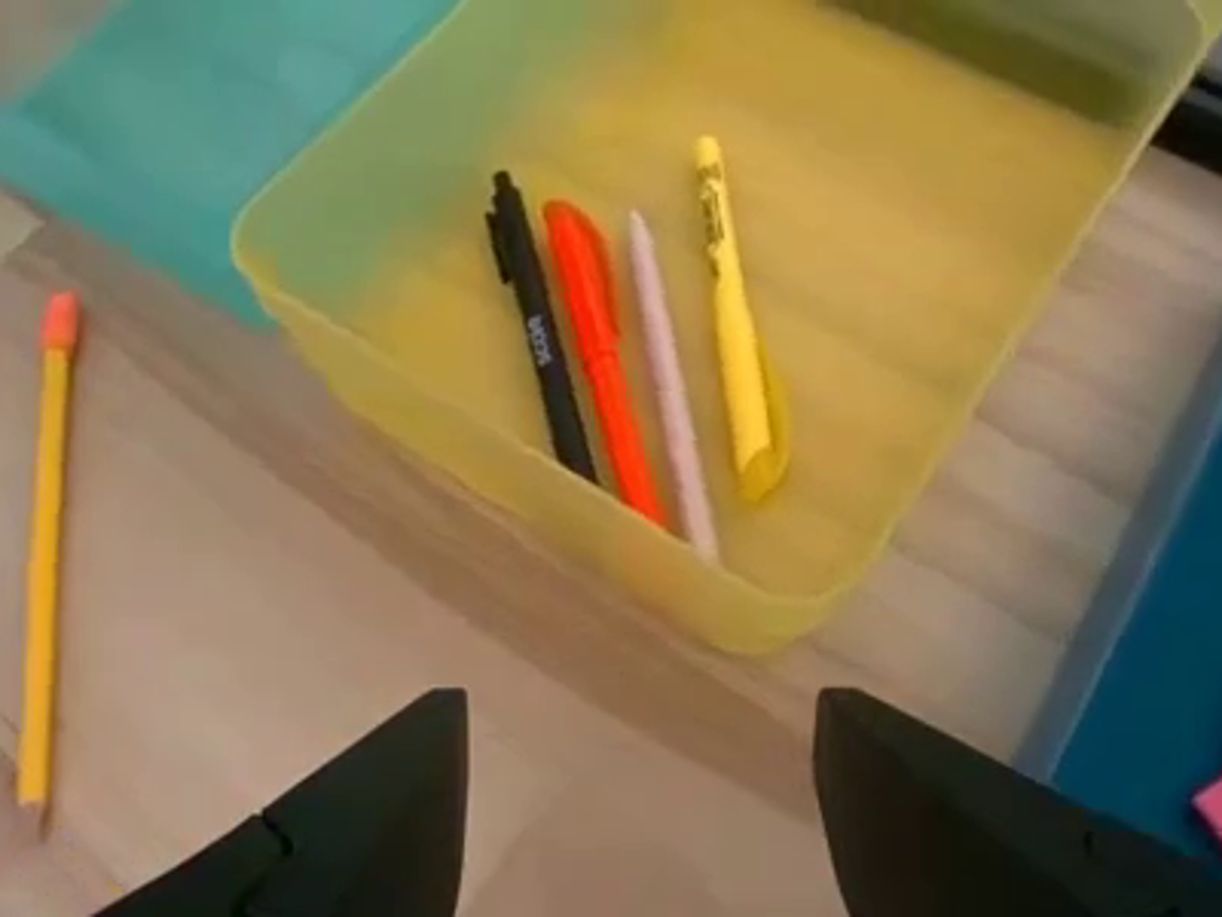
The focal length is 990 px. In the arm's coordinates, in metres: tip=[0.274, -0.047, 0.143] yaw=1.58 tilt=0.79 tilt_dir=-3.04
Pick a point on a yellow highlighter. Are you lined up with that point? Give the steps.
Yellow highlighter: pixel (750, 386)
Going straight down, the gripper lands at: (668, 882)
Error right in the image: about 0.030 m
Error up in the image: about 0.143 m
Image right, in the arm's axes = (cos(yaw), sin(yaw)) = (cos(1.58), sin(1.58)) = (-0.009, 1.000)
Image up, in the arm's axes = (-sin(yaw), cos(yaw)) = (-1.000, -0.009)
Move = error right * image right + error up * image up = 0.030 * (-0.009, 1.000) + 0.143 * (-1.000, -0.009) = (-0.143, 0.029) m
Target = tip + move = (0.274, -0.047) + (-0.143, 0.029) = (0.131, -0.018) m
Length of the move = sqrt((-0.143)^2 + 0.029^2) = 0.146 m
Lined up (within 0.02 m)? 0.146 >= 0.02, so no
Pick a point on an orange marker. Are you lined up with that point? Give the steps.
Orange marker: pixel (581, 261)
Going straight down, the gripper lands at: (668, 882)
Error right in the image: about -0.021 m
Error up in the image: about 0.192 m
Image right, in the arm's axes = (cos(yaw), sin(yaw)) = (cos(1.58), sin(1.58)) = (-0.009, 1.000)
Image up, in the arm's axes = (-sin(yaw), cos(yaw)) = (-1.000, -0.009)
Move = error right * image right + error up * image up = -0.021 * (-0.009, 1.000) + 0.192 * (-1.000, -0.009) = (-0.192, -0.023) m
Target = tip + move = (0.274, -0.047) + (-0.192, -0.023) = (0.082, -0.070) m
Length of the move = sqrt((-0.192)^2 + (-0.023)^2) = 0.193 m
Lined up (within 0.02 m)? 0.193 >= 0.02, so no
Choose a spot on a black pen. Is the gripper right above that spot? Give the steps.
Black pen: pixel (520, 264)
Going straight down, the gripper lands at: (668, 882)
Error right in the image: about -0.041 m
Error up in the image: about 0.192 m
Image right, in the arm's axes = (cos(yaw), sin(yaw)) = (cos(1.58), sin(1.58)) = (-0.009, 1.000)
Image up, in the arm's axes = (-sin(yaw), cos(yaw)) = (-1.000, -0.009)
Move = error right * image right + error up * image up = -0.041 * (-0.009, 1.000) + 0.192 * (-1.000, -0.009) = (-0.192, -0.043) m
Target = tip + move = (0.274, -0.047) + (-0.192, -0.043) = (0.082, -0.090) m
Length of the move = sqrt((-0.192)^2 + (-0.043)^2) = 0.197 m
Lined up (within 0.02 m)? 0.197 >= 0.02, so no
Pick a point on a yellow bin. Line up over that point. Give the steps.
Yellow bin: pixel (933, 123)
Going straight down, the gripper lands at: (668, 882)
Error right in the image: about 0.104 m
Error up in the image: about 0.258 m
Image right, in the arm's axes = (cos(yaw), sin(yaw)) = (cos(1.58), sin(1.58)) = (-0.009, 1.000)
Image up, in the arm's axes = (-sin(yaw), cos(yaw)) = (-1.000, -0.009)
Move = error right * image right + error up * image up = 0.104 * (-0.009, 1.000) + 0.258 * (-1.000, -0.009) = (-0.259, 0.102) m
Target = tip + move = (0.274, -0.047) + (-0.259, 0.102) = (0.015, 0.055) m
Length of the move = sqrt((-0.259)^2 + 0.102^2) = 0.278 m
Lined up before moving (within 0.02 m)? 0.278 >= 0.02, so no
